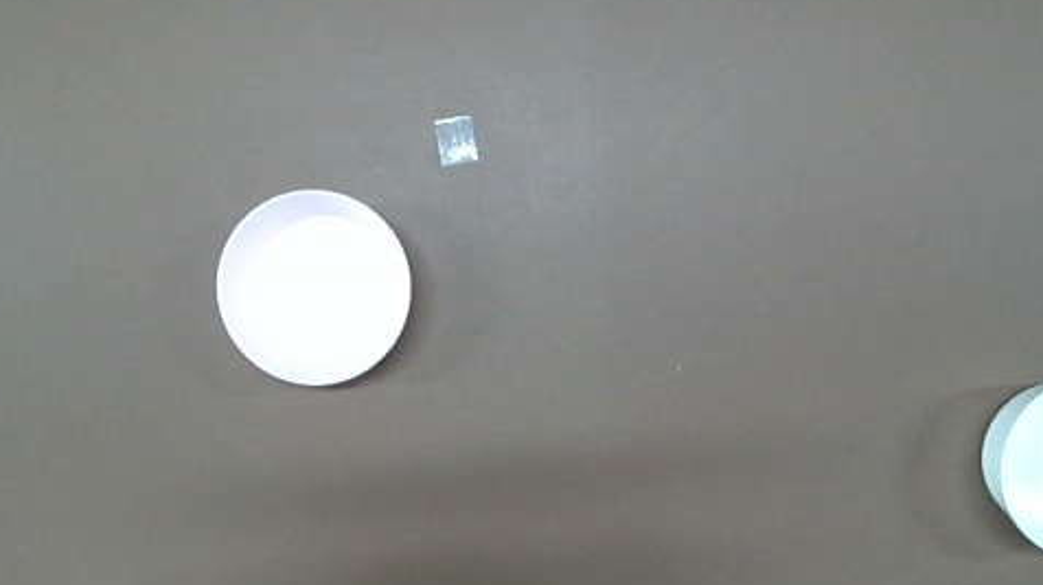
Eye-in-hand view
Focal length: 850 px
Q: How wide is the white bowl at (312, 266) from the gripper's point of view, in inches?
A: 4.9 in
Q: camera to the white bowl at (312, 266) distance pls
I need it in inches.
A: 21.9 in
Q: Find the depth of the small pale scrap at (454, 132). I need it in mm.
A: 552 mm
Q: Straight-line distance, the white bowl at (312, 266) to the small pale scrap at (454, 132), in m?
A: 0.127 m
